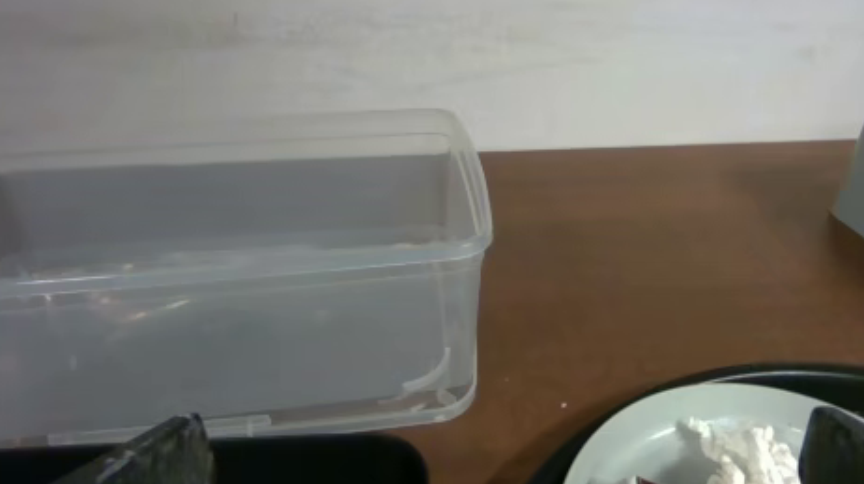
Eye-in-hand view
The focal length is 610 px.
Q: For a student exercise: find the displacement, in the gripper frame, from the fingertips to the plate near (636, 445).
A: Right by 5.9 centimeters, down by 14.5 centimeters, forward by 14.1 centimeters
